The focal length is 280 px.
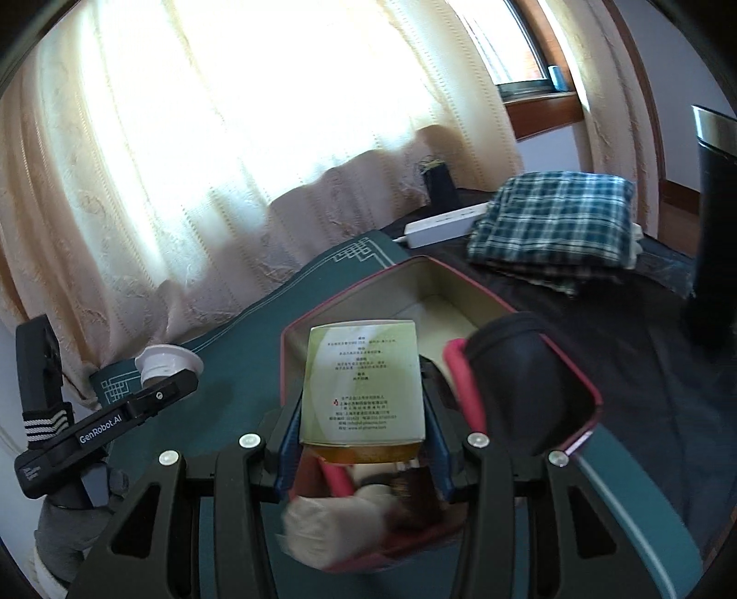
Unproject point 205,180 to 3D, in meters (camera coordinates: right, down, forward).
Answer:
(-0.273, -0.231, 0.396)

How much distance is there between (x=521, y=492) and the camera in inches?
2.40

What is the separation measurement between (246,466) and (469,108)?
0.592 m

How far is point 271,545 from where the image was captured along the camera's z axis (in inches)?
6.52

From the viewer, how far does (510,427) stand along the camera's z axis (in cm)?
11.7

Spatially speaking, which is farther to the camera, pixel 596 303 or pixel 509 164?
pixel 509 164

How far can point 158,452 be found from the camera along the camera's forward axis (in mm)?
322

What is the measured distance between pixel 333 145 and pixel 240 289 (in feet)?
1.116

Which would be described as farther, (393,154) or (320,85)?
(393,154)

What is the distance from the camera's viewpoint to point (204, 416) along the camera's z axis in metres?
0.343

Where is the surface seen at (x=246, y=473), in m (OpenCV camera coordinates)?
(-0.031, 0.042, 0.061)

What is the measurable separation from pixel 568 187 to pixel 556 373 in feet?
0.856

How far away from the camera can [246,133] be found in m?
0.398

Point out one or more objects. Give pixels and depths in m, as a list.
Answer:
- glossy green carton (364, 383): 0.102 m
- red box (585, 401): 0.110 m

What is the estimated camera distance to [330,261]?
51.6cm

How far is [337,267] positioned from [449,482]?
1.467 ft

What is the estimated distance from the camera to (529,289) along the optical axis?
0.858ft

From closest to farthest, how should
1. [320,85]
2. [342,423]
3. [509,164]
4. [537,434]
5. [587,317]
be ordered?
[342,423]
[537,434]
[587,317]
[320,85]
[509,164]
